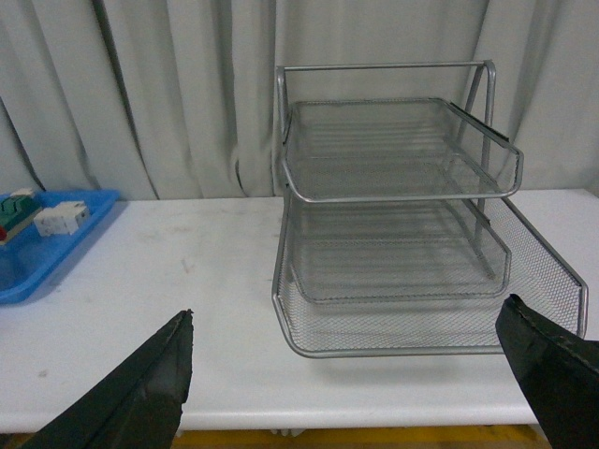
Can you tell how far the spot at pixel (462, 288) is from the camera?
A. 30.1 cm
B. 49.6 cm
B

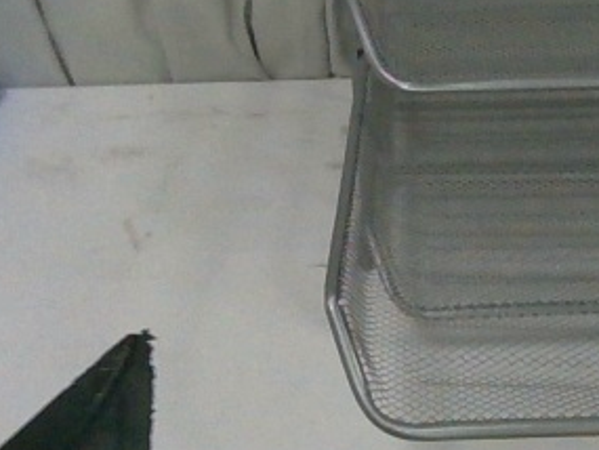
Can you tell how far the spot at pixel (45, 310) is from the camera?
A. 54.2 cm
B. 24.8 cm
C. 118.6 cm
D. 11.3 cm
A

